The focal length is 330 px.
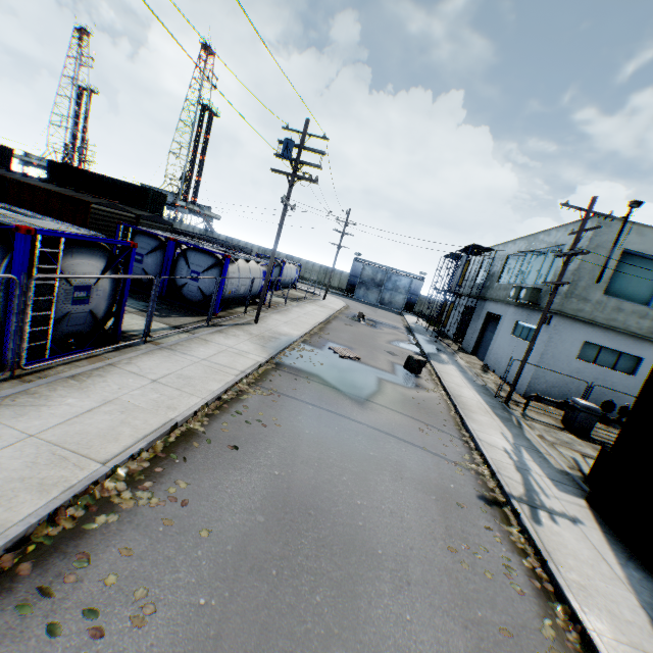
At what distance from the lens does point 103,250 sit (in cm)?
837

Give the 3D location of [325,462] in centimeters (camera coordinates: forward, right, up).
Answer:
(730, -1, -304)

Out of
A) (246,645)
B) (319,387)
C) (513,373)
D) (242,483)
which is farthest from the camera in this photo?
(513,373)

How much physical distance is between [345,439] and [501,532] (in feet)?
12.6

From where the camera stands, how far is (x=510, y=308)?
909 inches

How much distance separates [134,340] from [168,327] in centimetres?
220

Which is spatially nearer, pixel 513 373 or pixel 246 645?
pixel 246 645

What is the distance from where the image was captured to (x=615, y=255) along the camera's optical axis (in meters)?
16.1

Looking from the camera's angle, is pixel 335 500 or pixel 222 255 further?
pixel 222 255

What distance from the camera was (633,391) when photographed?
16938 mm

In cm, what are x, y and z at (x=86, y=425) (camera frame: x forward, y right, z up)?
(591, -435, -180)

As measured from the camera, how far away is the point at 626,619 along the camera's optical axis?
522 cm

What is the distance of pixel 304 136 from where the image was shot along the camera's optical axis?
595 inches

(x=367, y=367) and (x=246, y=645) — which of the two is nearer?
(x=246, y=645)

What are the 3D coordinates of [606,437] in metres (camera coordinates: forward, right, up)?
(15.33, 13.15, -5.20)

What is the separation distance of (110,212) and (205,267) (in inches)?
298

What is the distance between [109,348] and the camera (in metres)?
8.84

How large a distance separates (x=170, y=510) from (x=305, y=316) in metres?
18.3

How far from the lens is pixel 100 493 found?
487cm

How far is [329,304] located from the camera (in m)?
33.4

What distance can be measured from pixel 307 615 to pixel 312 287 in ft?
154

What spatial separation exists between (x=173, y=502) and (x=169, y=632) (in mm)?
1834

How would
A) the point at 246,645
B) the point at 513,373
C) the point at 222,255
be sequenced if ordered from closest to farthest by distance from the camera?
the point at 246,645
the point at 222,255
the point at 513,373
